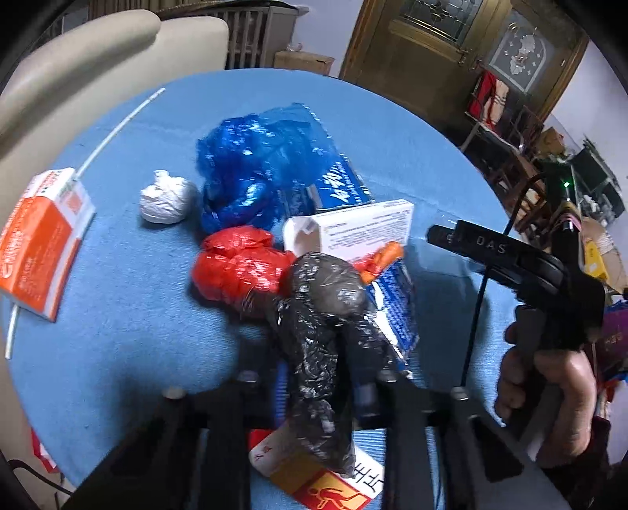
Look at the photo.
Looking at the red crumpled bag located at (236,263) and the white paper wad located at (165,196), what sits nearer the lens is the red crumpled bag.
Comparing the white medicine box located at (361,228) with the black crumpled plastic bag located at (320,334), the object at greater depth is the white medicine box.
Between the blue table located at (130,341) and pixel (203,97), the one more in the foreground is the blue table located at (130,341).
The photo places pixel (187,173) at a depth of 21.0 cm.
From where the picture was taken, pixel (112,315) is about 13.3 cm away.
